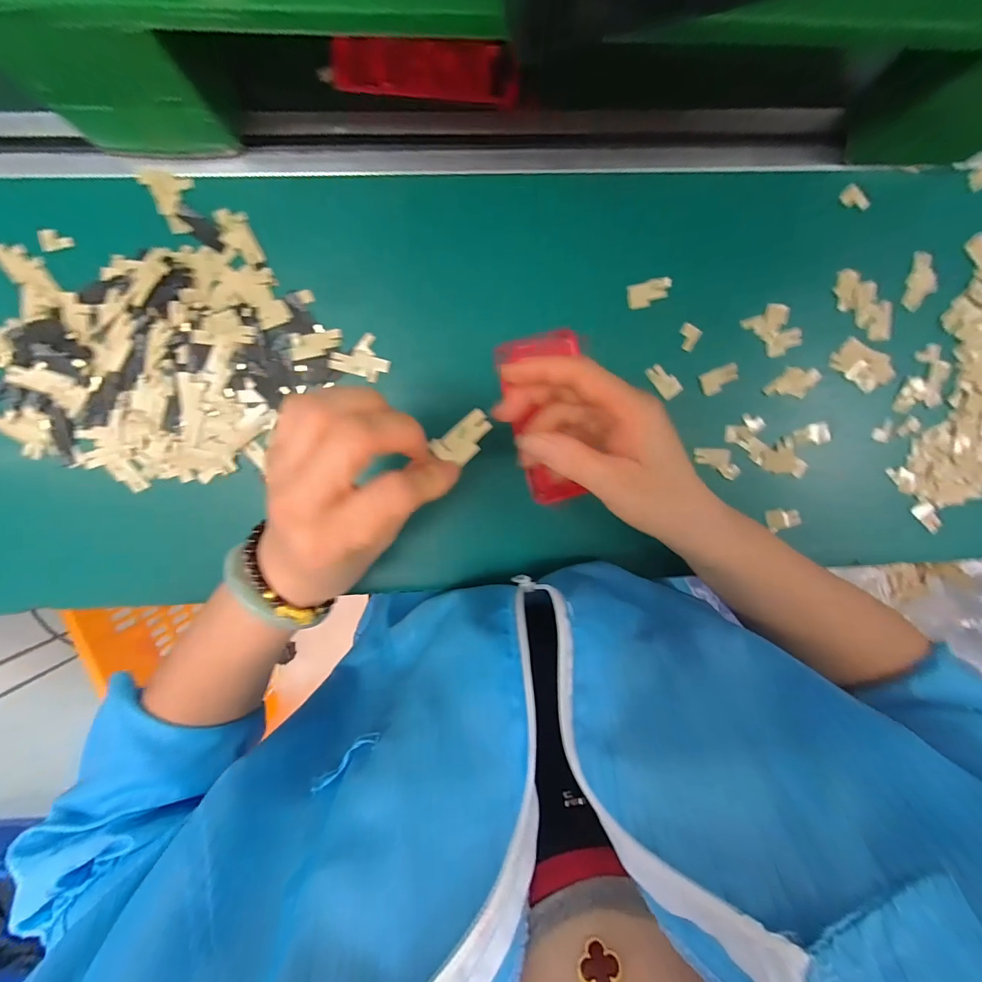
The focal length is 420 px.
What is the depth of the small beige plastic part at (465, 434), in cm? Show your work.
Endpoints: (438, 458), (489, 420)
Real size ≈ 3.2 cm
Size in the image = √((489 − 438)² + (458 − 420)²) = 64 px
Depth = focal length × real size / size in the image = 420 × 3.2 / 64 = 21.0 cm
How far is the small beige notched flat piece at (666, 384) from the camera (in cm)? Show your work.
Endpoints: (653, 365), (676, 397)
Real size ≈ 3.0 cm
Size in the image = √((676 − 653)² + (397 − 365)²) = 39 px
Depth = focal length × real size / size in the image = 420 × 3.0 / 39 = 32.3 cm
